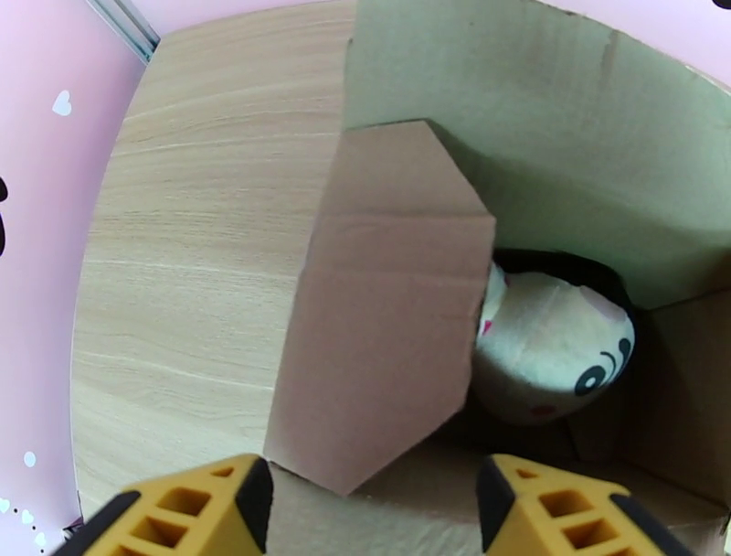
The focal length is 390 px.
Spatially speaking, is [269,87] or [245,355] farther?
[269,87]

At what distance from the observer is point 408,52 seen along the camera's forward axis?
0.371 ft

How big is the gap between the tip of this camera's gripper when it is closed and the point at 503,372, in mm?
115

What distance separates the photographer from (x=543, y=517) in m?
0.058

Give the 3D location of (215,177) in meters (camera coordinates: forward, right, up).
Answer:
(0.333, -0.147, 0.100)

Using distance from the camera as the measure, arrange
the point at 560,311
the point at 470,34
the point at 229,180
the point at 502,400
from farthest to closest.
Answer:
the point at 229,180
the point at 502,400
the point at 560,311
the point at 470,34

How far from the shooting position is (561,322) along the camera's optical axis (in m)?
0.170

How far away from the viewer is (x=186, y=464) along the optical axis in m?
0.292

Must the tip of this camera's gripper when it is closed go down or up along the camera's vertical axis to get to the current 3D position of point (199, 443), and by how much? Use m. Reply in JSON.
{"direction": "down", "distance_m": 0.093}

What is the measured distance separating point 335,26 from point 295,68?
72 millimetres

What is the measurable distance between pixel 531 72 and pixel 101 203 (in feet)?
1.453

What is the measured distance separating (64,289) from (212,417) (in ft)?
0.925

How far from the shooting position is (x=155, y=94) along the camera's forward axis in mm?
370

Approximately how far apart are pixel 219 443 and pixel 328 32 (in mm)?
424

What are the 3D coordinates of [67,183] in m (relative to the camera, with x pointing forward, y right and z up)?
(0.347, -0.382, 0.126)

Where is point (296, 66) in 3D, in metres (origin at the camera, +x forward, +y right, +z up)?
(0.345, -0.076, 0.225)

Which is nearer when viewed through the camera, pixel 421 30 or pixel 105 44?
pixel 421 30

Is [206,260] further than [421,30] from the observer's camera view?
Yes

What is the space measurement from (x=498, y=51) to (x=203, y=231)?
29.6cm

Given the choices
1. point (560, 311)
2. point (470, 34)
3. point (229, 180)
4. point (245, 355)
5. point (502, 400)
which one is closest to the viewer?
point (470, 34)

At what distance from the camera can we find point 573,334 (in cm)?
16.8

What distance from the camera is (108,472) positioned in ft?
0.985

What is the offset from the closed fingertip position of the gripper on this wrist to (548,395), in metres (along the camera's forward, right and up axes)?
(0.087, 0.090, -0.009)

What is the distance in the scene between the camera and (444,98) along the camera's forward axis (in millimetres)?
123

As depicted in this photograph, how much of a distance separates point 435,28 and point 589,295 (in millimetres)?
143

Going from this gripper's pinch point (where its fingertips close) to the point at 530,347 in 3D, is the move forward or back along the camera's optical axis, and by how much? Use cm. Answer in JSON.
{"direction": "forward", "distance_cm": 8.5}

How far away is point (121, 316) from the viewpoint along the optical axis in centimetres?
32.4
